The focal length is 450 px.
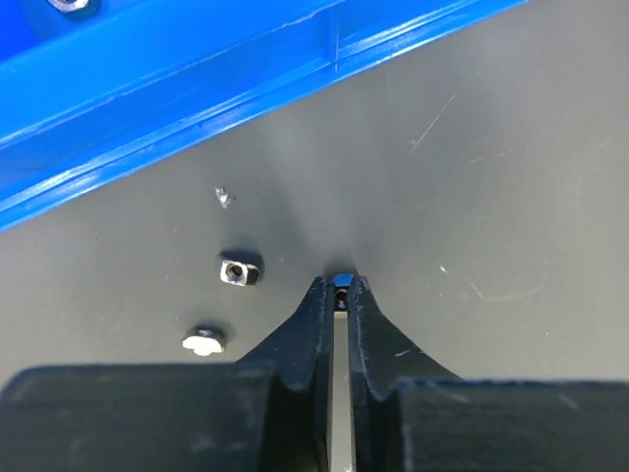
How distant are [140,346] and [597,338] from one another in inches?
6.30

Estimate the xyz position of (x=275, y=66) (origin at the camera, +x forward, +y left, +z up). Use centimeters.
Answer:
(11.5, 1.0, 4.4)

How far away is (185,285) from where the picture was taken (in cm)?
15.5

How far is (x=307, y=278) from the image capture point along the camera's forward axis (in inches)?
6.01

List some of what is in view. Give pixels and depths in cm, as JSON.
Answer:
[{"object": "blue tray", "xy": [254, 58], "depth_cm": 10.5}, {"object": "nut", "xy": [341, 292], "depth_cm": 13.1}]

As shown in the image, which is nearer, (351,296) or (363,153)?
(351,296)

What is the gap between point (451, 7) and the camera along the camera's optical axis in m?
0.118

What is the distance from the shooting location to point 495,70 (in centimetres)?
14.1

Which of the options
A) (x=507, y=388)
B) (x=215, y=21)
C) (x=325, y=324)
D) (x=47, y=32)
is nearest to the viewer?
(x=507, y=388)

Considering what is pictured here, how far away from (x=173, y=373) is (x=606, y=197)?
0.156 meters

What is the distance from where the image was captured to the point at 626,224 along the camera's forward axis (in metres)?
0.145

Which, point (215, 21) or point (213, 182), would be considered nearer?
point (215, 21)

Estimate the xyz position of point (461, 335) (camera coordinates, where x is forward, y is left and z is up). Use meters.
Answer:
(0.153, -0.051, -0.035)

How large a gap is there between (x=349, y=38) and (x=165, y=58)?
0.065 metres

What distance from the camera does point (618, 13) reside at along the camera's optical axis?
13.6 cm

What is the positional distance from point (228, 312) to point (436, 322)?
72 millimetres

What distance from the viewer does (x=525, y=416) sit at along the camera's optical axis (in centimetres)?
3.1

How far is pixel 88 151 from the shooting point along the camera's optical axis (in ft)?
0.417
